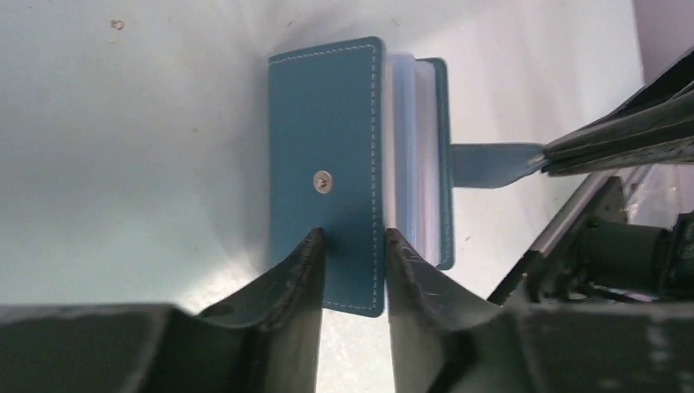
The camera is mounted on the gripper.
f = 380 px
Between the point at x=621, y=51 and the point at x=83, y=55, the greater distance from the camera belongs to the point at x=621, y=51.
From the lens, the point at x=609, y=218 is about thirty-nine centimetres away.
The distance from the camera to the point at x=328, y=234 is fifteen centimetres.
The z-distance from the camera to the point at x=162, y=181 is sixteen centimetres.
